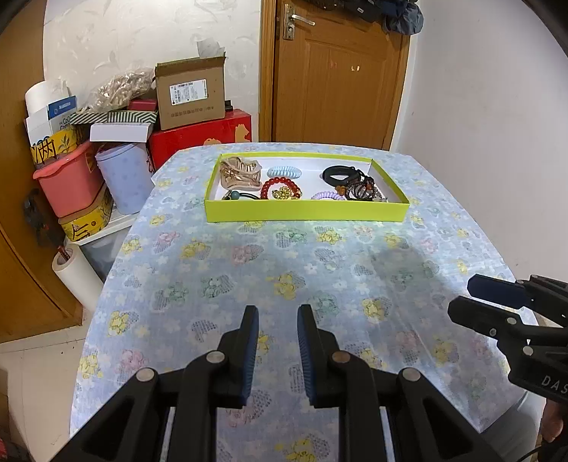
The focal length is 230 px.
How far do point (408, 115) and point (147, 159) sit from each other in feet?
4.964

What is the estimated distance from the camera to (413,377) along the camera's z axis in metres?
0.059

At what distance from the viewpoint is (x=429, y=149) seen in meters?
1.198

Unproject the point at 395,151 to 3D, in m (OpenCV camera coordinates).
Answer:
(0.793, -0.583, 1.472)

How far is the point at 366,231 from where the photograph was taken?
0.293 metres

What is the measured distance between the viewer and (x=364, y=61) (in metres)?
0.947

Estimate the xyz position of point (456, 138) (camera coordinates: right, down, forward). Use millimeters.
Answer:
(980, -551, 988)

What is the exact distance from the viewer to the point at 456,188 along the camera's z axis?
1087 mm

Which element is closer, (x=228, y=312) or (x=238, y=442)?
(x=238, y=442)

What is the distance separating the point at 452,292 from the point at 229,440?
10.90 inches

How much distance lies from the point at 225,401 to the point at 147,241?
0.826 ft

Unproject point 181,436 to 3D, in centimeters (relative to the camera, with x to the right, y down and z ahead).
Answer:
(-2.6, 5.2, 3.8)

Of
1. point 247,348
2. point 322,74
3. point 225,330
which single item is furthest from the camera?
point 322,74

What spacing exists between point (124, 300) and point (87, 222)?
660 millimetres

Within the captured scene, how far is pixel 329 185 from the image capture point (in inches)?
14.65

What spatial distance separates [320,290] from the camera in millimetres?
219

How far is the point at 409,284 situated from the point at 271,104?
99.3cm

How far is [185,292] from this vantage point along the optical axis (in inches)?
8.14

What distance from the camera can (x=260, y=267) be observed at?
0.237 meters

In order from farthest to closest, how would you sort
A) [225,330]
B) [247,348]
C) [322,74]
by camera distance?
[322,74] → [225,330] → [247,348]

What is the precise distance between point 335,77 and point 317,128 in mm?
300

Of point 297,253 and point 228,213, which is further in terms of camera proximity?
point 228,213

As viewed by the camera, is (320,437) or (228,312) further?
(228,312)
